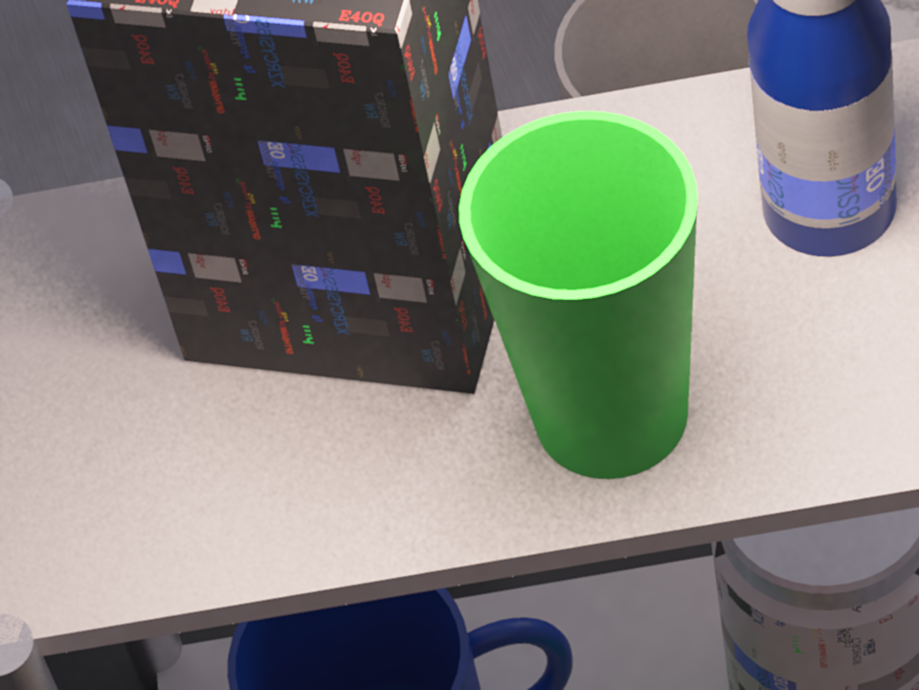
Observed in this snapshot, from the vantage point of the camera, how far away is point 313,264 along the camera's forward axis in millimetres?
982

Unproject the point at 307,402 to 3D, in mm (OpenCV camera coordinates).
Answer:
(-47, 18, 1028)

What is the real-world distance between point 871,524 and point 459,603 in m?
0.233

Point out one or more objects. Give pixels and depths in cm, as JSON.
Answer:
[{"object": "box", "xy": [304, 177], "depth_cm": 94.8}]

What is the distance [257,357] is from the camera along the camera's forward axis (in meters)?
1.031

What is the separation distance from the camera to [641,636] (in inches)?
51.16

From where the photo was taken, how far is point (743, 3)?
4.504ft

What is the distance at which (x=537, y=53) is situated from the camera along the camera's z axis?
2699 millimetres

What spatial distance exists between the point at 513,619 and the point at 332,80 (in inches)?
14.06

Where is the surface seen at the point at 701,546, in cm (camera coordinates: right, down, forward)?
(9.8, 8.1, 133.3)

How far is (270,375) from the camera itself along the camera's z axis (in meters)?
1.035

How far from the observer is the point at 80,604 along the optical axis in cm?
99.4

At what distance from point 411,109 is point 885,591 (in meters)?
0.313

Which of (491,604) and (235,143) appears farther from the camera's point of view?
(491,604)

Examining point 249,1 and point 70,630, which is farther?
point 70,630

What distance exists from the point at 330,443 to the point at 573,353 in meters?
0.115

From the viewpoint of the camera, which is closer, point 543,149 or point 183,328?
point 543,149

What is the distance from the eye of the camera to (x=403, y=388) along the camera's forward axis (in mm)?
1026
